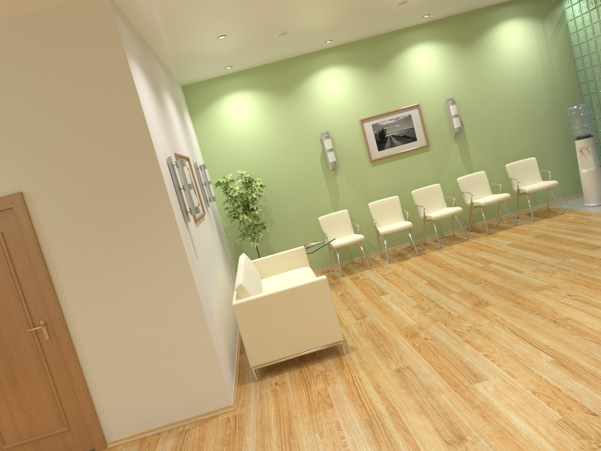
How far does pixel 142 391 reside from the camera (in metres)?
4.14

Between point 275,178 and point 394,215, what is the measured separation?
194 centimetres

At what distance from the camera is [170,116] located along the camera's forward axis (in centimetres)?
550

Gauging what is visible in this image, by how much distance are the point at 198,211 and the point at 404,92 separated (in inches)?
194

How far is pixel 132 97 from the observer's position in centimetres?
392

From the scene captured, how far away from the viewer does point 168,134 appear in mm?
4980

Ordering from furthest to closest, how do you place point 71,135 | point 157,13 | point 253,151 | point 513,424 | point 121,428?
point 253,151
point 157,13
point 121,428
point 71,135
point 513,424

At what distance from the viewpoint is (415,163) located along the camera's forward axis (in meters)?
8.34

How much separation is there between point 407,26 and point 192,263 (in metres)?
5.70

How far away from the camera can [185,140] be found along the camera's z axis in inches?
249

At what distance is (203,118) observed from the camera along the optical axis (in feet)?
26.2

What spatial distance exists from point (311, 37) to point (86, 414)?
5.30 m

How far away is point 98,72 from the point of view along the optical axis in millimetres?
3878

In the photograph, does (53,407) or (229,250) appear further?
(229,250)

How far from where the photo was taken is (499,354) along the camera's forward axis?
3.93 metres

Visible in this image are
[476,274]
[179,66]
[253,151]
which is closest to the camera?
[476,274]

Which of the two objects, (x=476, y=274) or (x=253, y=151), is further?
(x=253, y=151)

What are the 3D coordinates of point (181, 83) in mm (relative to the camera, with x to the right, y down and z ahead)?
(-1760, -2099, 7708)

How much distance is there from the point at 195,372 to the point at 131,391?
20.5 inches

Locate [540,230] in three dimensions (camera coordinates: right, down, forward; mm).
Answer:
(3321, 69, 7210)

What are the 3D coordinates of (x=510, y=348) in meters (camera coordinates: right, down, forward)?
(1.60, 0.94, 3.97)

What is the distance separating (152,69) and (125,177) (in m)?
1.69

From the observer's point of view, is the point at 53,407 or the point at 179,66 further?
the point at 179,66
